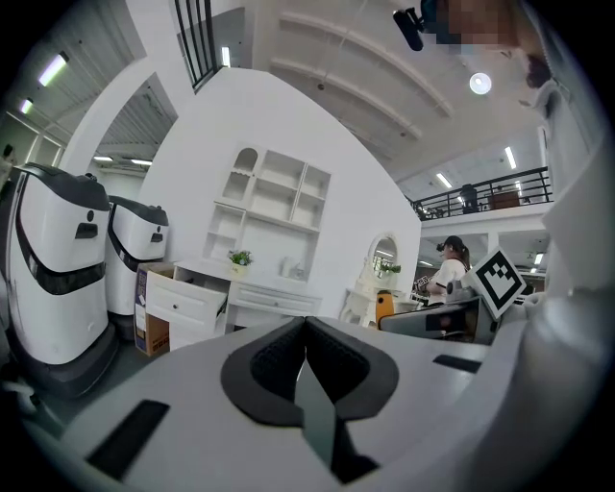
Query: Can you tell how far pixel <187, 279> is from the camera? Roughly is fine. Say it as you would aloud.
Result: Ninety centimetres
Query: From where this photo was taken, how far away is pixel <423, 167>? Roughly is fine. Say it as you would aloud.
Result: Three hundred ninety-one centimetres
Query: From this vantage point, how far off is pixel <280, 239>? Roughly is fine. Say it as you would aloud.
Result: One hundred forty-seven centimetres
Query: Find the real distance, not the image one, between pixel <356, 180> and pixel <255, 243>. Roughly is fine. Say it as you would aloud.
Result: One hundred forty-eight centimetres
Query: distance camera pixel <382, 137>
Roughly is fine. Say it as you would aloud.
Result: Three hundred ninety-nine centimetres
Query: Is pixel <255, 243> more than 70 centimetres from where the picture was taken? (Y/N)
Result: Y
